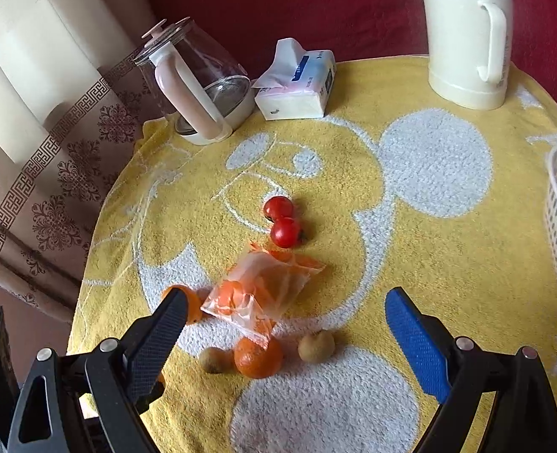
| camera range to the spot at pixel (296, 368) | 189mm. |
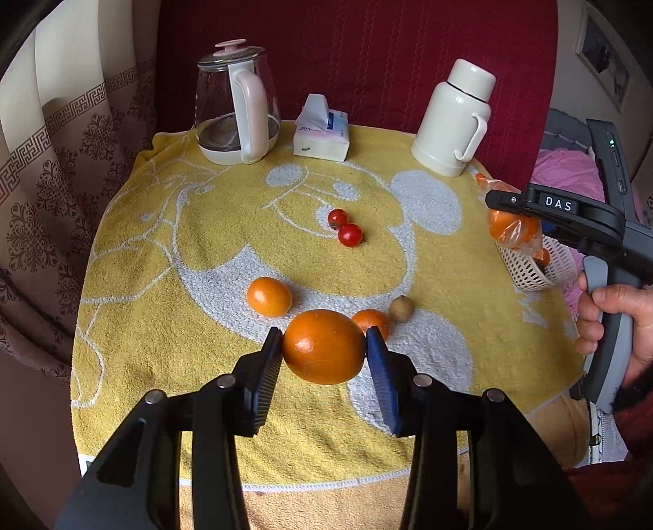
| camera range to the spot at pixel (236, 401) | 68mm. |
